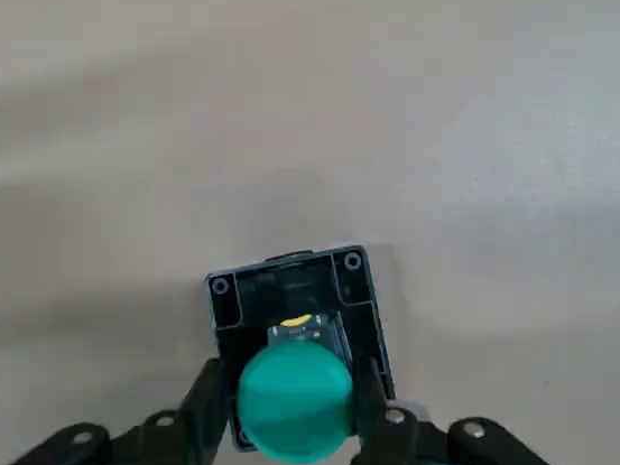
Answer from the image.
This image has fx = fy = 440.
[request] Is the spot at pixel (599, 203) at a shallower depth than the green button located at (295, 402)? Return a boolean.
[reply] False
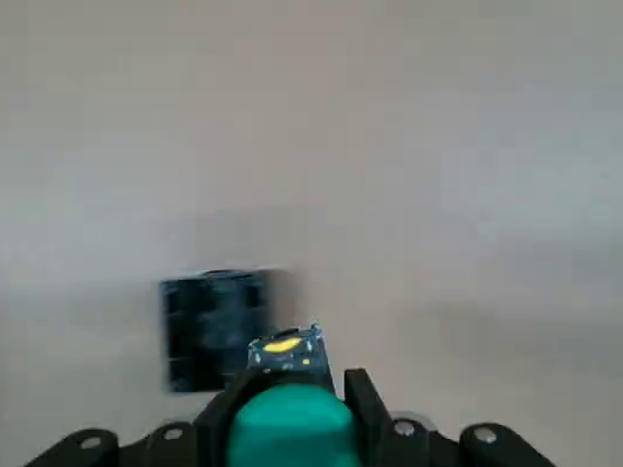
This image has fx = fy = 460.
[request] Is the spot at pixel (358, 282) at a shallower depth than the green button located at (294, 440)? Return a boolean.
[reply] False
